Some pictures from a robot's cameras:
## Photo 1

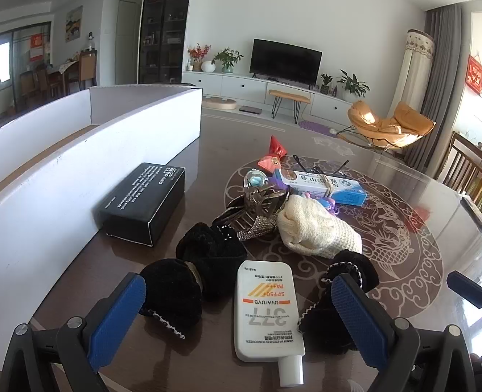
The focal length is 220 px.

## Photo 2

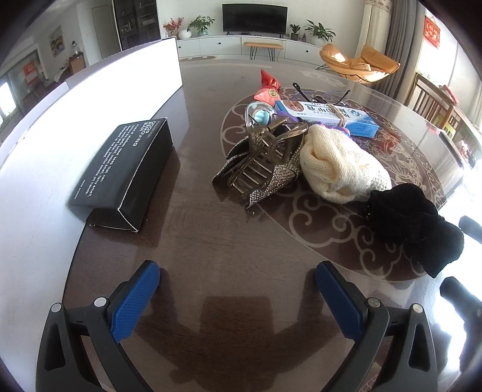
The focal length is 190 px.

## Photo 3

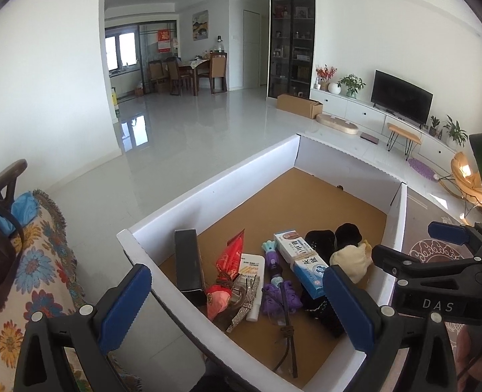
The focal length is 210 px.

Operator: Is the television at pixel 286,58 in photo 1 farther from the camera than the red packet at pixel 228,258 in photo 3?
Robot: Yes
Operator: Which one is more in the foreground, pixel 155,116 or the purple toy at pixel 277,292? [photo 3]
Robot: purple toy at pixel 277,292
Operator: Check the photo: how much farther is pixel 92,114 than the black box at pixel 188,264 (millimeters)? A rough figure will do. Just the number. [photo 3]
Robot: 1066
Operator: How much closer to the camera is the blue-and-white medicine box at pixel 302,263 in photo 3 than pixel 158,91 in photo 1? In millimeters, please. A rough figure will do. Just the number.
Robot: 118
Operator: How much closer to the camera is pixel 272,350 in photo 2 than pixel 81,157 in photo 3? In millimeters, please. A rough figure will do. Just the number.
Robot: 1304
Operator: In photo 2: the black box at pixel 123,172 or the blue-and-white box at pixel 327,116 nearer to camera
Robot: black box
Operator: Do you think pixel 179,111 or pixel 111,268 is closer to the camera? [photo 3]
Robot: pixel 111,268
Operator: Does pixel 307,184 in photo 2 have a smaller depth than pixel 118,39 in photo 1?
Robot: Yes
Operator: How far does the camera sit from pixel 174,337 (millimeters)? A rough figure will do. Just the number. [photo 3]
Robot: 605
